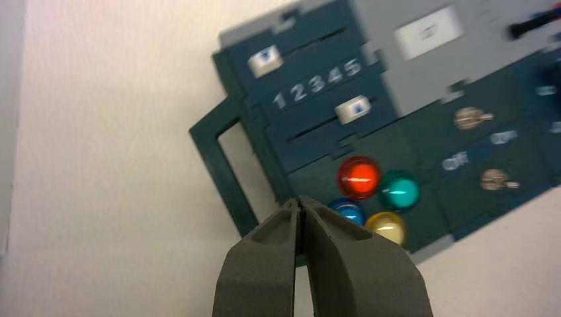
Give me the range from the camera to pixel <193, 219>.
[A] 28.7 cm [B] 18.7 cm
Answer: A
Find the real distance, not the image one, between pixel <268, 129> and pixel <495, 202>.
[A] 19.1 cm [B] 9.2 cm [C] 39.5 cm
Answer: A
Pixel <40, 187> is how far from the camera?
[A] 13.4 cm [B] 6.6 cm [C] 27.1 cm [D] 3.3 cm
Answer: C
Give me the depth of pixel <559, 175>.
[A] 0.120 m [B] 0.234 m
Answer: B
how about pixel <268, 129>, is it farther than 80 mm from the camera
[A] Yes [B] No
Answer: A
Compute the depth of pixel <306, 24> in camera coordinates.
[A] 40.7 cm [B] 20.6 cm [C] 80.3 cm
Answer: B
